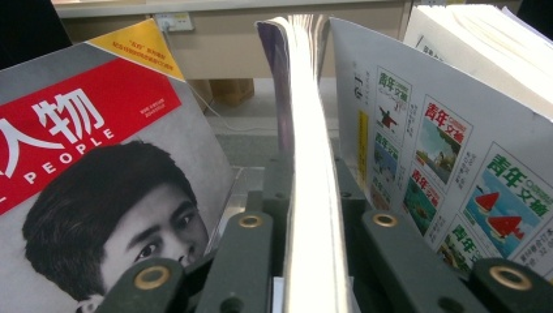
Which is at a greater distance from the camera, the white-backed magazine seen at (450,176) or the surface at (504,167)? Use a full sentence.
When the white-backed magazine seen at (450,176) and the surface at (504,167) are compared by camera distance, the farther is the white-backed magazine seen at (450,176).
Determine whether the surface at (433,221) or the surface at (442,114) is closer to the camera. Use a full sentence.
Of the surface at (433,221) and the surface at (442,114), the lower depth value goes to the surface at (442,114).
In this picture, how far from the camera is the surface at (162,236)? Use a full sentence.
The depth of the surface at (162,236) is 214 mm.
If you measured from the camera, would the surface at (468,47) or the surface at (221,17) be closer? Use a full sentence.
Comparing the surface at (468,47) with the surface at (221,17), the nearer to the camera is the surface at (468,47).
